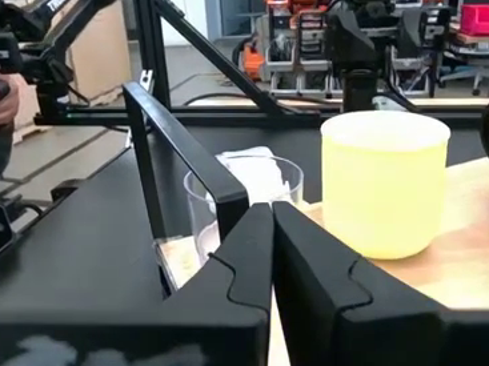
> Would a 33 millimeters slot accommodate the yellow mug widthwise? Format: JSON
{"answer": false}
